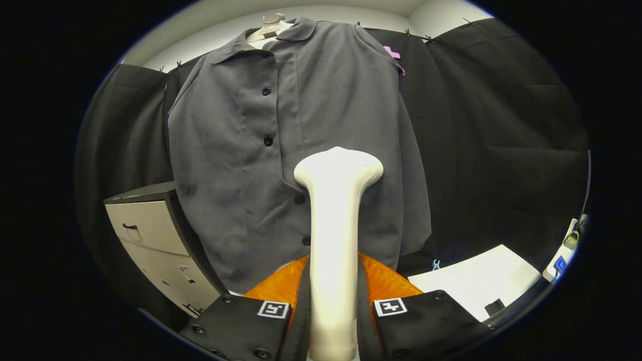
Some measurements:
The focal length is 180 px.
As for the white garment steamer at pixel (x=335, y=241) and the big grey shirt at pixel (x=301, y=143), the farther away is the big grey shirt.
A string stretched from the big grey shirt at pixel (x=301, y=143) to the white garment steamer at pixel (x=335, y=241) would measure 18.8 centimetres.
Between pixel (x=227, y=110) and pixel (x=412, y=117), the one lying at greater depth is pixel (x=412, y=117).
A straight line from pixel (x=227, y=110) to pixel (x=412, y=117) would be 93.2 centimetres long.
